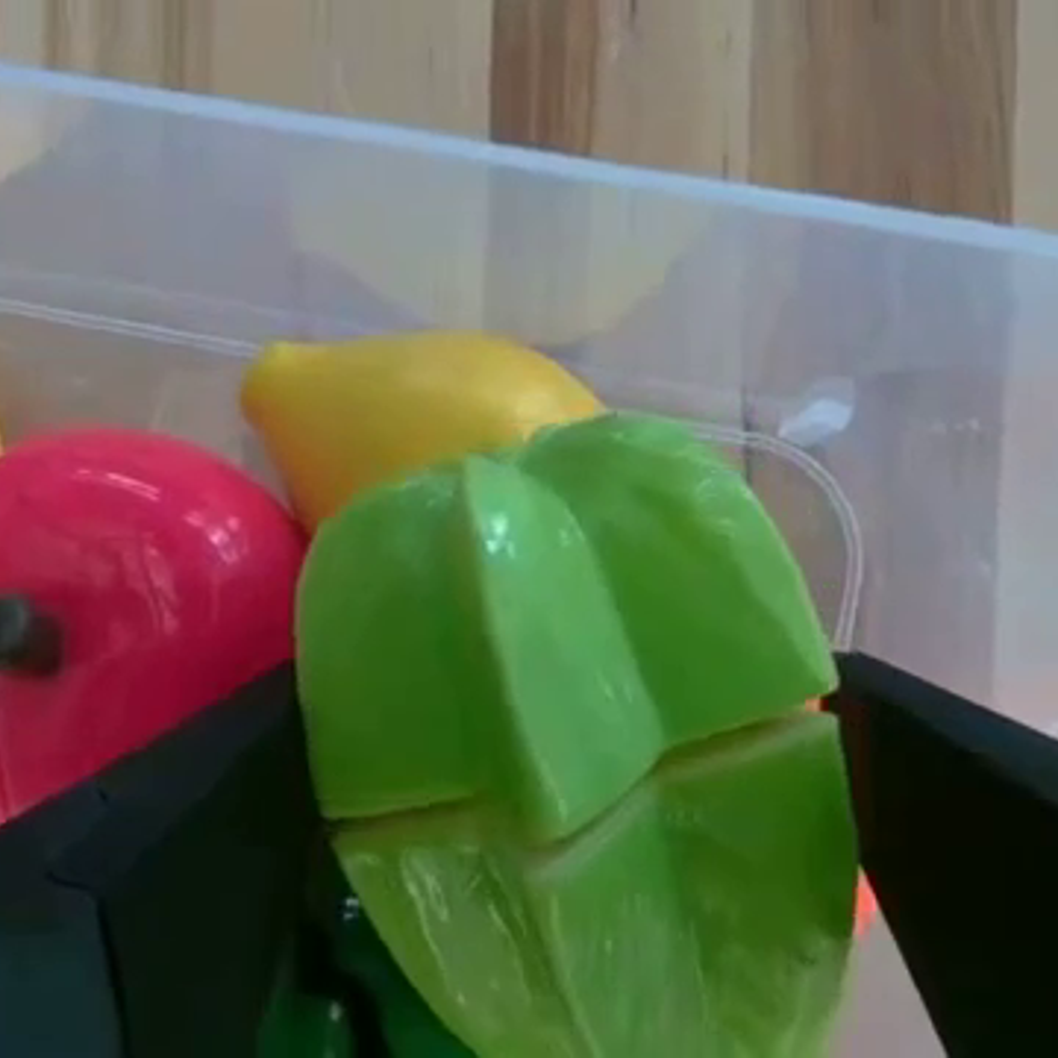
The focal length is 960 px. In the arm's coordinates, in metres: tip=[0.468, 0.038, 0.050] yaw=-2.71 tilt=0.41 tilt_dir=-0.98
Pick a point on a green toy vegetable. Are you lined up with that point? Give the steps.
Green toy vegetable: at (565, 706)
Spot straight below the gripper: (579, 695)
Gap right in the picture ≈ -0.001 m
Gap up in the picture ≈ 0.002 m
Picture right, in the arm's axes = (cos(yaw), sin(yaw)) = (cos(-2.71), sin(-2.71)) = (-0.908, -0.418)
Picture up, in the arm's axes = (-sin(yaw), cos(yaw)) = (0.418, -0.908)
Move = gap right × picture right + gap up × picture up = -0.001 × (-0.908, -0.418) + 0.002 × (0.418, -0.908) = (0.002, -0.001) m
Target = tip + move = (0.468, 0.038) + (0.002, -0.001) = (0.470, 0.037) m
Distance to move = √(0.002² + (-0.001)²) = 0.002 m
Lined up (within 0.02 m)? 0.002 < 0.02, so yes
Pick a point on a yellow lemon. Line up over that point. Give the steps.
Yellow lemon: at (404, 398)
Spot straight below the gripper: (579, 695)
Gap right in the picture ≈ -0.021 m
Gap up in the picture ≈ 0.035 m
Picture right, in the arm's axes = (cos(yaw), sin(yaw)) = (cos(-2.71), sin(-2.71)) = (-0.908, -0.418)
Picture up, in the arm's axes = (-sin(yaw), cos(yaw)) = (0.418, -0.908)
Move = gap right × picture right + gap up × picture up = -0.021 × (-0.908, -0.418) + 0.035 × (0.418, -0.908) = (0.034, -0.023) m
Target = tip + move = (0.468, 0.038) + (0.034, -0.023) = (0.502, 0.015) m
Distance to move = √(0.034² + (-0.023)²) = 0.041 m
Lined up already (within 0.02 m)? 0.041 ≥ 0.02, so no
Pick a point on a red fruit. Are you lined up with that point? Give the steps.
Red fruit: at (51, 630)
Spot straight below the gripper: (579, 695)
Gap right in the picture ≈ -0.057 m
Gap up in the picture ≈ 0.008 m
Picture right, in the arm's axes = (cos(yaw), sin(yaw)) = (cos(-2.71), sin(-2.71)) = (-0.908, -0.418)
Picture up, in the arm's axes = (-sin(yaw), cos(yaw)) = (0.418, -0.908)
Move = gap right × picture right + gap up × picture up = -0.057 × (-0.908, -0.418) + 0.008 × (0.418, -0.908) = (0.055, 0.017) m
Target = tip + move = (0.468, 0.038) + (0.055, 0.017) = (0.523, 0.055) m
Distance to move = √(0.055² + 0.017²) = 0.058 m
Lined up (within 0.02 m)? 0.058 ≥ 0.02, so no
